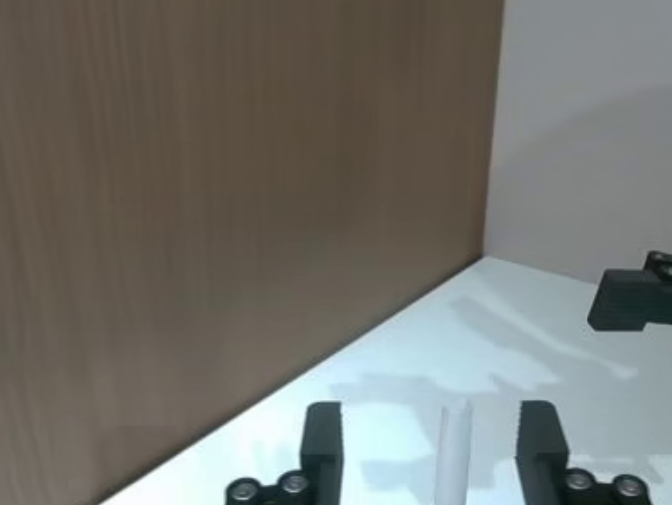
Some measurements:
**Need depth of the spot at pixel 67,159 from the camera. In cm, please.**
I'd say 38.5 centimetres.

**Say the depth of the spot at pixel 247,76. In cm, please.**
Its depth is about 46.8 centimetres.

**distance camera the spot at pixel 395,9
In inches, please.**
Estimated at 22.5 inches.

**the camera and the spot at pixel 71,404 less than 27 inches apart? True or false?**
True.

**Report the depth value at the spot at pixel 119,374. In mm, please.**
Depth: 451 millimetres.

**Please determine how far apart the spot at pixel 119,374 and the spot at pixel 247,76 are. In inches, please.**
It comes to 8.0 inches.

